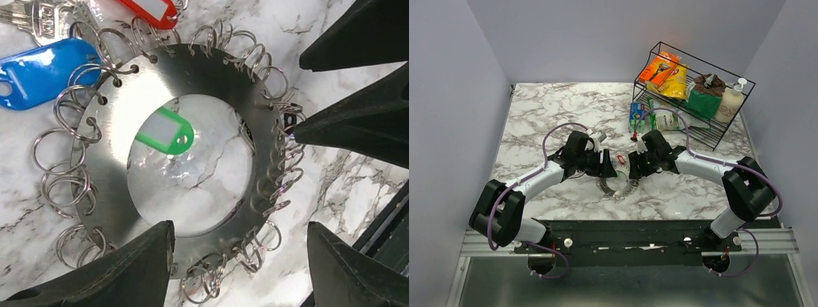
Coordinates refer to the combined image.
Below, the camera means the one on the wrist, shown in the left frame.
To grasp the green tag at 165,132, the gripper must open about 29 mm.
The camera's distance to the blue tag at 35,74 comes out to 153 mm.
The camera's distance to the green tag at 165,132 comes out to 197 mm.
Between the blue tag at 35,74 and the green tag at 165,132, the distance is 67 mm.
